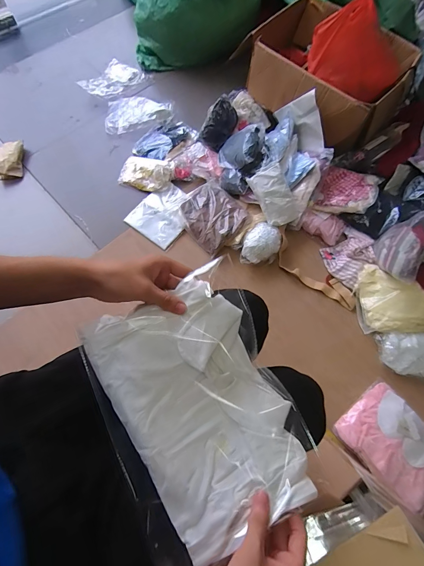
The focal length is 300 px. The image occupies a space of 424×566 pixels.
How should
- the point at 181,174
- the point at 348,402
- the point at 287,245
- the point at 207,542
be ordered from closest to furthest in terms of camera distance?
the point at 207,542, the point at 348,402, the point at 287,245, the point at 181,174

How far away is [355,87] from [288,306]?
99.6 cm

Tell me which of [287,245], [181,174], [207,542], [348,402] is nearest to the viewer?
[207,542]

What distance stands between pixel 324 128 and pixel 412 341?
856 millimetres

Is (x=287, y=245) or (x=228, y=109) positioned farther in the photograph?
(x=228, y=109)

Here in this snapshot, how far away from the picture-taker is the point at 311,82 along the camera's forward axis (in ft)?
3.604

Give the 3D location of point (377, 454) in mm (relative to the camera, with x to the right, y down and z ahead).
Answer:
(508, 527, 906)

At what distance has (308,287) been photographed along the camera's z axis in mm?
1120

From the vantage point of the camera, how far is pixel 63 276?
0.352 metres

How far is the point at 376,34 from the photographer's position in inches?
44.10

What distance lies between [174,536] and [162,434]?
112mm

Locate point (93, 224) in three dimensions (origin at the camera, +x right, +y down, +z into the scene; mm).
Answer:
(-504, -250, 1260)

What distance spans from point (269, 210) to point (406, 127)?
69.4 cm

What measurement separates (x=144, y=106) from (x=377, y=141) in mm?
1010

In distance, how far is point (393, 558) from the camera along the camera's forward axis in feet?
1.250

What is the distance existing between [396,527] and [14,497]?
456mm

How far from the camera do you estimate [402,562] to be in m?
0.378

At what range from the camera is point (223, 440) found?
0.375m

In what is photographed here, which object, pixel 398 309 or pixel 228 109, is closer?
pixel 398 309

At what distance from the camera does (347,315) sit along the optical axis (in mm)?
1082

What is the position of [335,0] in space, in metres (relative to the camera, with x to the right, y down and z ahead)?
(0.544, -1.246, 1.302)

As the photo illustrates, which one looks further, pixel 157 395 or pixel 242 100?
pixel 242 100

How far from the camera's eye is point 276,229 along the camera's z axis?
111.2cm
